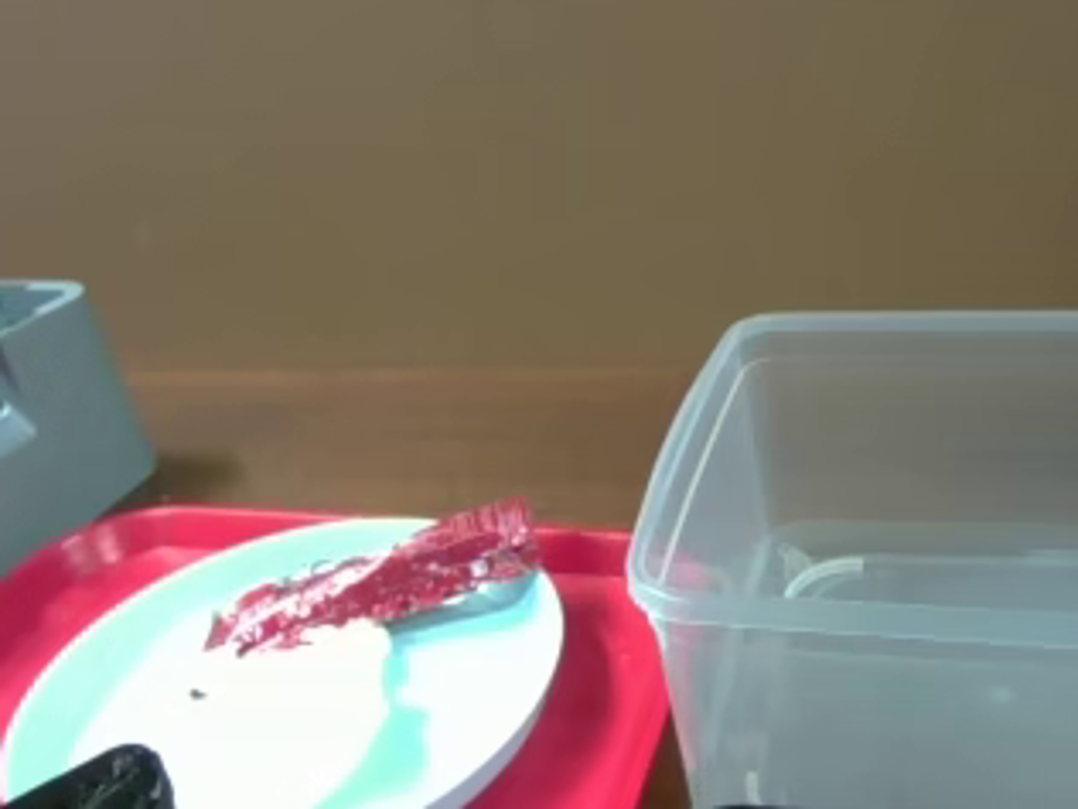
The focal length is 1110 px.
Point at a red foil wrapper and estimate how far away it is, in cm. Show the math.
Location: (479, 551)
Edges: (206, 647), (530, 531)
Size in the image = √((530 − 206)² + (647 − 531)²) = 344 px
Physical size ≈ 13.3 cm
Depth = focal length × physical size ÷ size in the image = 1110 × 13.3 ÷ 344 = 42.9 cm
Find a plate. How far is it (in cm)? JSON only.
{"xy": [479, 650], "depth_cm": 40.0}
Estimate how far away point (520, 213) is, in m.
0.626
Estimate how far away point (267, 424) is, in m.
0.614
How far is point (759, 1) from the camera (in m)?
0.557
